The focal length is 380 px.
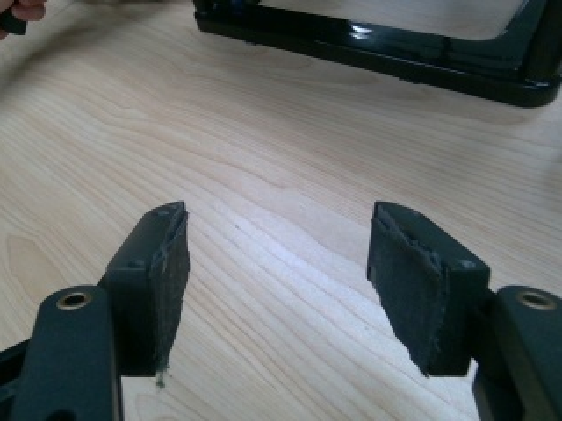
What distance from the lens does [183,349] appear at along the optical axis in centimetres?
18.0

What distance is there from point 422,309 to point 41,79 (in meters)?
0.41

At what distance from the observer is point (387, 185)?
7.99 inches

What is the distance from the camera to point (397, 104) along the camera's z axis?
0.23m

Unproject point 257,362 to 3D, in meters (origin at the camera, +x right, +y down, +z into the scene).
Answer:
(-0.011, 0.068, 0.170)

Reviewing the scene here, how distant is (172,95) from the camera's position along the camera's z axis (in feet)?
0.94

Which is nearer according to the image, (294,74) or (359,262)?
(359,262)

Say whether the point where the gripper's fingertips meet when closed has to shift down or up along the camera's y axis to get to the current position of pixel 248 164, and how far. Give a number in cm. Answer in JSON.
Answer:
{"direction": "up", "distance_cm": 3.5}

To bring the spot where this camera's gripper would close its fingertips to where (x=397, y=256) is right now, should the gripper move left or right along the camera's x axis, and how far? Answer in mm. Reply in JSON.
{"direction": "right", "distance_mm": 27}

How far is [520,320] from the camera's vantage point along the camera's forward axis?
2.53 inches

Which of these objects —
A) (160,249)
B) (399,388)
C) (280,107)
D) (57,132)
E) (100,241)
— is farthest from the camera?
(57,132)

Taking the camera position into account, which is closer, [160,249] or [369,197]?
[160,249]

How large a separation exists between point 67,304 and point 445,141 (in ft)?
0.65

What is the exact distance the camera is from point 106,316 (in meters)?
0.06

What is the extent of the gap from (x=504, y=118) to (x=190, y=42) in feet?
0.80

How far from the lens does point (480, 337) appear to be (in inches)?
2.88

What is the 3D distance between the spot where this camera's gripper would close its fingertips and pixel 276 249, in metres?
0.09

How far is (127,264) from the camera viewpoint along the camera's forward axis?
2.66 inches

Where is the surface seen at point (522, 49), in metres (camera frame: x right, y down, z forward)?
(0.128, -0.086, 0.215)

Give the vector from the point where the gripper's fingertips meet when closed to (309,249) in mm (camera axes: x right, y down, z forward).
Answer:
(15, 13, 81)

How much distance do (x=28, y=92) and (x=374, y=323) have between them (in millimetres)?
374

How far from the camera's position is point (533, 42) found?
19.0cm

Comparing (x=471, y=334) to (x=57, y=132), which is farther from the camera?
(x=57, y=132)

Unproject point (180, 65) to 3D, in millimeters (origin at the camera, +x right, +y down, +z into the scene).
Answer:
(-83, -119, 307)

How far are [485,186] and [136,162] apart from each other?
0.690ft

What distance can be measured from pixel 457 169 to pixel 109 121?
24.6 cm

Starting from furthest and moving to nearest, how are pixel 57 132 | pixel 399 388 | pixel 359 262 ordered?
pixel 57 132 > pixel 359 262 > pixel 399 388
